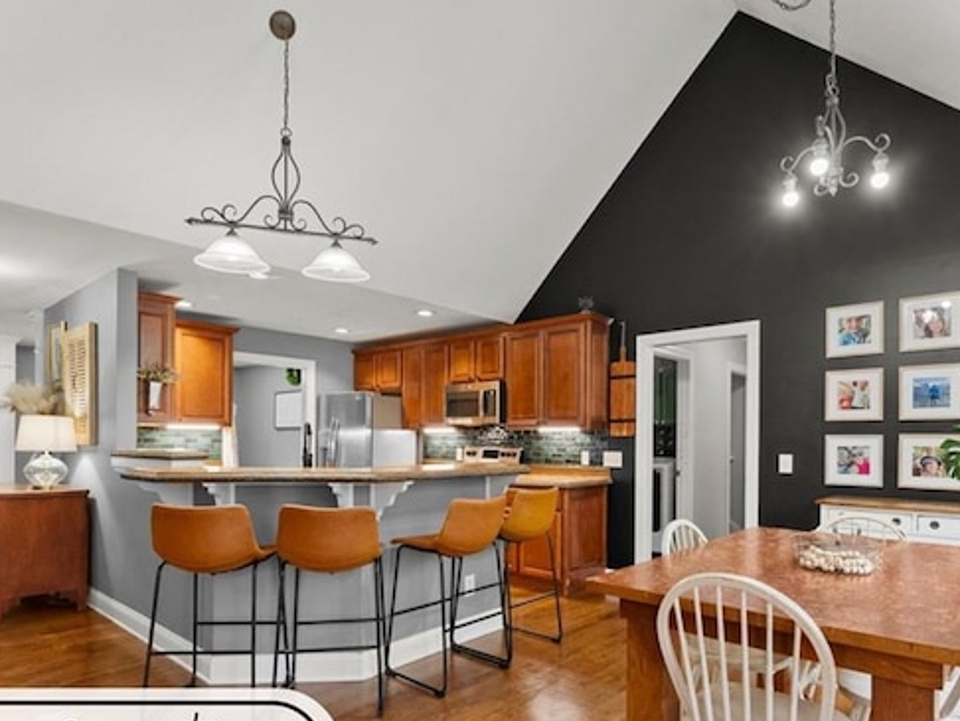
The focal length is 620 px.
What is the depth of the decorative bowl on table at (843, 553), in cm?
227.6
